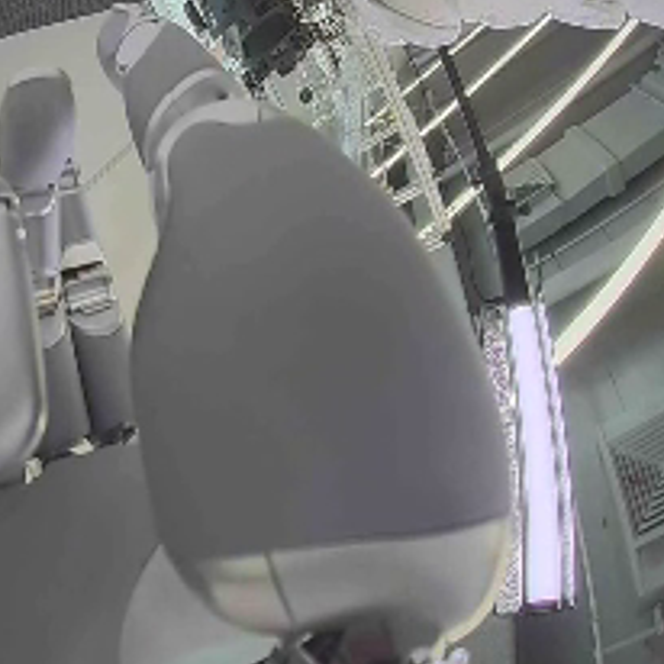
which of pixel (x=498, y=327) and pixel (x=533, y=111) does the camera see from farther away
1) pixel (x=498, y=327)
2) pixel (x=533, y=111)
2) pixel (x=533, y=111)
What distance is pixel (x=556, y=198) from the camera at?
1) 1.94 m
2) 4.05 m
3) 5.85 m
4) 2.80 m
4) 2.80 m
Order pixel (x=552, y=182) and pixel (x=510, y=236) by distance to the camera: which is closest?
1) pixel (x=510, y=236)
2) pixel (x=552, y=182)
1) pixel (x=510, y=236)
